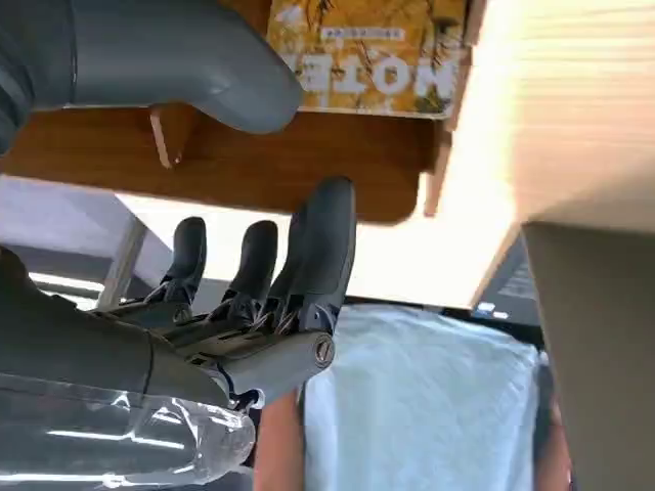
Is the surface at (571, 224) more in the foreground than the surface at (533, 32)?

No

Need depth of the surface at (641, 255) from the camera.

I'd say 14.0 inches.

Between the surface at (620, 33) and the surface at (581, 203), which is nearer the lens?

The surface at (620, 33).

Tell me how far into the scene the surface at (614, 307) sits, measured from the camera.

Approximately 12.2 inches.

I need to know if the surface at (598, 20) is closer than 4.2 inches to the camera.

No

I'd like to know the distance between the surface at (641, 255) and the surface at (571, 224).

~2.1 inches

